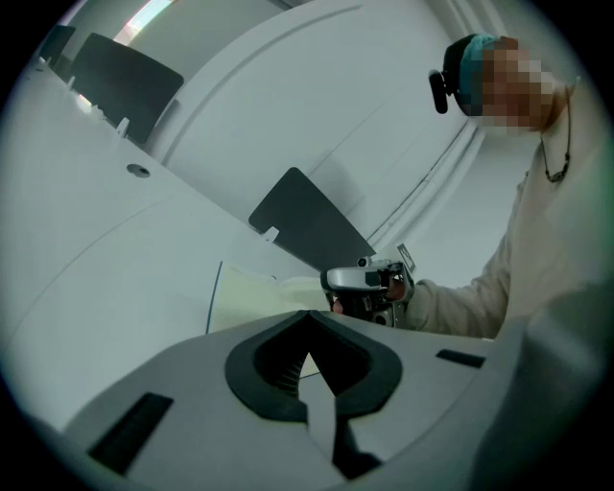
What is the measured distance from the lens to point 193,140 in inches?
14.13

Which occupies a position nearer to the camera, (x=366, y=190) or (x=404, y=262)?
(x=404, y=262)

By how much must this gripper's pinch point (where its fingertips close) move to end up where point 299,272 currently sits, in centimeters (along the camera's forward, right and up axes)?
(41.4, -3.8, -5.9)

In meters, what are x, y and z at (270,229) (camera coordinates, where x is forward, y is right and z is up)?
(0.488, -0.130, 0.044)

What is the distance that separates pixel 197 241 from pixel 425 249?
1.207 metres

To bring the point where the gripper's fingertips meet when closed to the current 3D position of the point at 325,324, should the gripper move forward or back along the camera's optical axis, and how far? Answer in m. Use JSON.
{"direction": "back", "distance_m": 0.031}

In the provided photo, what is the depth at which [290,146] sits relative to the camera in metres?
0.474

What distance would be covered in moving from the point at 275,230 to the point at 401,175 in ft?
2.400

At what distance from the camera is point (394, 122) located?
20.25 inches

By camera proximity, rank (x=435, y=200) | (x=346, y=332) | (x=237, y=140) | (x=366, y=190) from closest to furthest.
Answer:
1. (x=346, y=332)
2. (x=237, y=140)
3. (x=366, y=190)
4. (x=435, y=200)

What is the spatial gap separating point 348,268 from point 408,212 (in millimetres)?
748

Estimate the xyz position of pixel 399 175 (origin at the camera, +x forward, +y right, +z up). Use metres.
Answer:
(0.673, 0.500, 0.369)

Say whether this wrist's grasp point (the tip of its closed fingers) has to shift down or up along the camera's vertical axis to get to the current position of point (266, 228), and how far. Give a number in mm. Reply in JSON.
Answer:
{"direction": "up", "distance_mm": 101}

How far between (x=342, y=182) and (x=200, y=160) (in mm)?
571

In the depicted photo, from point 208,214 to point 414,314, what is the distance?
53.0 centimetres

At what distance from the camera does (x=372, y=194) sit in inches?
26.97

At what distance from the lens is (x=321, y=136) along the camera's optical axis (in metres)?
0.485

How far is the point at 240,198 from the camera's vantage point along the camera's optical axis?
0.515 m

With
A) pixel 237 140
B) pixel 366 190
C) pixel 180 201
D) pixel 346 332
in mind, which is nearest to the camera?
pixel 346 332

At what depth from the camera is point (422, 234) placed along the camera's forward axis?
83.2 cm

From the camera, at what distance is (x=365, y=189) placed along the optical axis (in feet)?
2.159

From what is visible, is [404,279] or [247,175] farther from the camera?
[247,175]

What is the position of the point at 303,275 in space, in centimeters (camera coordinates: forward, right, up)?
(52.8, -1.6, -12.4)

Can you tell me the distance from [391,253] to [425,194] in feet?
2.457

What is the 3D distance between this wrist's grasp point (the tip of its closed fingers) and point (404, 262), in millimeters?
180

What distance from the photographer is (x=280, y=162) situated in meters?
0.495

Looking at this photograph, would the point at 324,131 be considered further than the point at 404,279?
Yes
